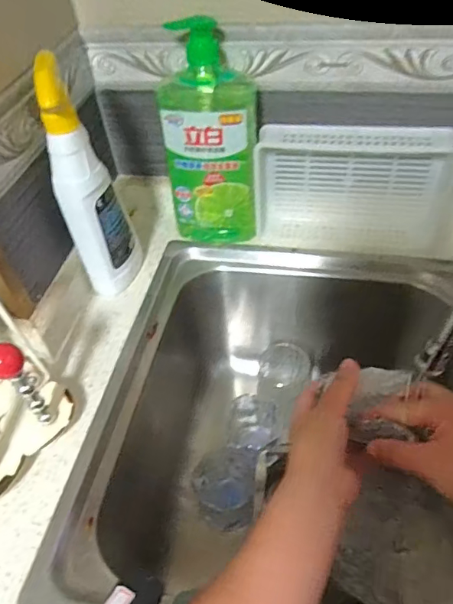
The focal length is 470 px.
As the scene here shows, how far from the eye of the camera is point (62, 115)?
442 mm

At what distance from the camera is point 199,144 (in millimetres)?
537

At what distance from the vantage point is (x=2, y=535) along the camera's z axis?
405 millimetres

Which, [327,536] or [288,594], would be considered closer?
[288,594]

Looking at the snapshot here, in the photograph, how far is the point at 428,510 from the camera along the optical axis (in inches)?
22.53

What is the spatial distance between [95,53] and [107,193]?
0.618ft

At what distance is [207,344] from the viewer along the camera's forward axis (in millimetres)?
665

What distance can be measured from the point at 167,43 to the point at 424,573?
0.68 metres

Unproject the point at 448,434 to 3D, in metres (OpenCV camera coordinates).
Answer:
(0.174, 0.104, 0.367)

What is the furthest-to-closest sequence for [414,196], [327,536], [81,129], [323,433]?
[414,196], [81,129], [323,433], [327,536]

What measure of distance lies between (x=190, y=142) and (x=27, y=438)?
1.171 ft

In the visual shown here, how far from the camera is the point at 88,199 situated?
490mm

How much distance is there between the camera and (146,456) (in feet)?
1.83

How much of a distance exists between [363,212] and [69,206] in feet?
1.20

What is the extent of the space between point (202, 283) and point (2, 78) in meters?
0.32

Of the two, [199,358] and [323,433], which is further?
[199,358]

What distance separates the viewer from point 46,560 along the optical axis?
38.4cm

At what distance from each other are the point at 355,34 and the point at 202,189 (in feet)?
0.77

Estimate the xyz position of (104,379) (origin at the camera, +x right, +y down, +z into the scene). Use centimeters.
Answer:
(-13.2, 8.4, 50.7)

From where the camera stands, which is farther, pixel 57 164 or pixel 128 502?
pixel 128 502

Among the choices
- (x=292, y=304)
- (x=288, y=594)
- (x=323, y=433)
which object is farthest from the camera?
(x=292, y=304)

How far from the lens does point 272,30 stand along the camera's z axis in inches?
19.94

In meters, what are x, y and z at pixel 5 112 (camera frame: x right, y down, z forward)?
(-0.206, -0.177, 0.439)
